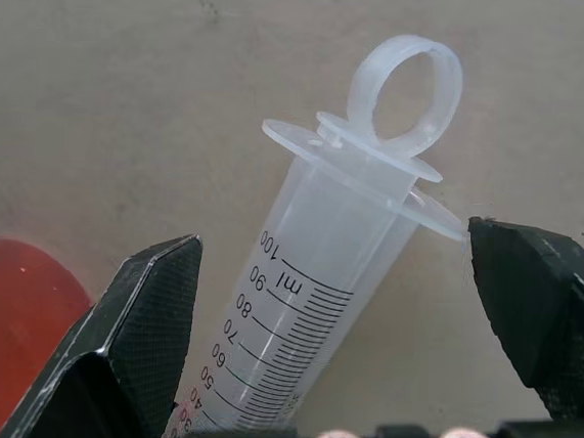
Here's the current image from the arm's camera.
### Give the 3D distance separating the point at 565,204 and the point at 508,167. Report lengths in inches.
0.7 inches

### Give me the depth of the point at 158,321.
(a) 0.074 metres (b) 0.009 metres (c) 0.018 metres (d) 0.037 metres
a

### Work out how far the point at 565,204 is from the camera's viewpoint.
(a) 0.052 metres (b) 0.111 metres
b

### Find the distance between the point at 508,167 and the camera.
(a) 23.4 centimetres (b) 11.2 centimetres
b

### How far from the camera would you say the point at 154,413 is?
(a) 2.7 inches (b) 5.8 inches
a

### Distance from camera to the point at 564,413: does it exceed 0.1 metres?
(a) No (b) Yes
a

